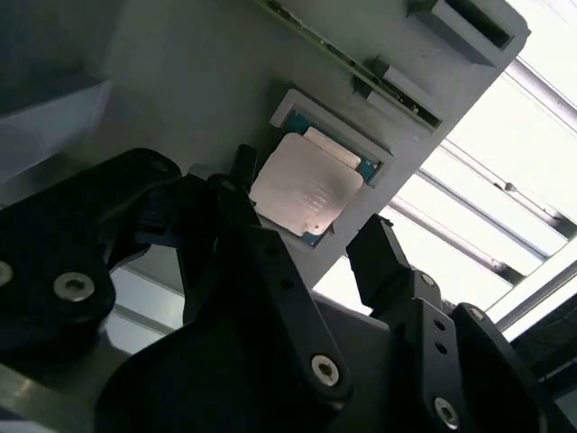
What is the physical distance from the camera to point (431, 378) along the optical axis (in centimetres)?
7.2

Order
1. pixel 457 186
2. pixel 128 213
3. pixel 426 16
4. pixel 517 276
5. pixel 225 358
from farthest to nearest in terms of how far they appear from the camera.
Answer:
1. pixel 517 276
2. pixel 457 186
3. pixel 426 16
4. pixel 128 213
5. pixel 225 358

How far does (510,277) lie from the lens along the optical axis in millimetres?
218

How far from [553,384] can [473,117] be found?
136.0 centimetres

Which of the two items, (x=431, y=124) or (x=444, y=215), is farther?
(x=444, y=215)

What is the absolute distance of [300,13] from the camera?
5.67 inches

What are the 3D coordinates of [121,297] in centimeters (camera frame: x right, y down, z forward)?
(-10.6, 5.3, 22.7)

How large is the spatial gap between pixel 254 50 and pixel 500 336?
13.9 centimetres

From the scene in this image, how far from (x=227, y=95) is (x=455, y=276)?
0.553ft

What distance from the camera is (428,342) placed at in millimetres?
83

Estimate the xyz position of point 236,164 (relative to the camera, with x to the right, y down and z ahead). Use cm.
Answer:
(-1.9, -1.9, 13.2)

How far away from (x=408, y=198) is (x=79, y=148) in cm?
16.9

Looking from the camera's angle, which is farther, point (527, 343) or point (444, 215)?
point (527, 343)

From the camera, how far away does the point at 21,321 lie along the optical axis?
0.052 m

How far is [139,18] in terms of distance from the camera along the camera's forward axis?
14.6cm

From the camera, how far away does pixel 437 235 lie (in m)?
0.203

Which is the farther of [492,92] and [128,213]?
[492,92]

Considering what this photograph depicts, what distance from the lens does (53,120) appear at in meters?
0.130

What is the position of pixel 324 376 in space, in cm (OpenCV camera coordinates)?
(0.6, 2.7, 6.0)

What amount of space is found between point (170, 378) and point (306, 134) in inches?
4.65

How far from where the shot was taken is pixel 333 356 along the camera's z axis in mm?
65

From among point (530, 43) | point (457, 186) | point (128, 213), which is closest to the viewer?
point (128, 213)

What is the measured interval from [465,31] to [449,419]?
125mm
